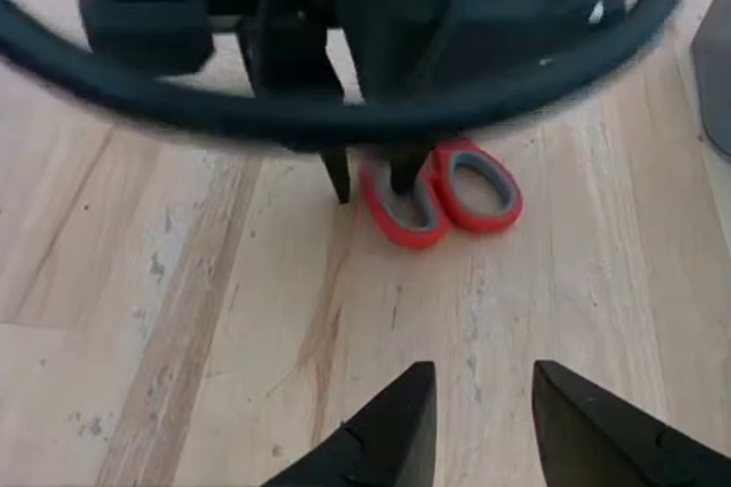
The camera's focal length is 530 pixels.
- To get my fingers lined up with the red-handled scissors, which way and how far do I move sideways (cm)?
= left: 2
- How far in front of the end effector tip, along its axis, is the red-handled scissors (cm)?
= 15
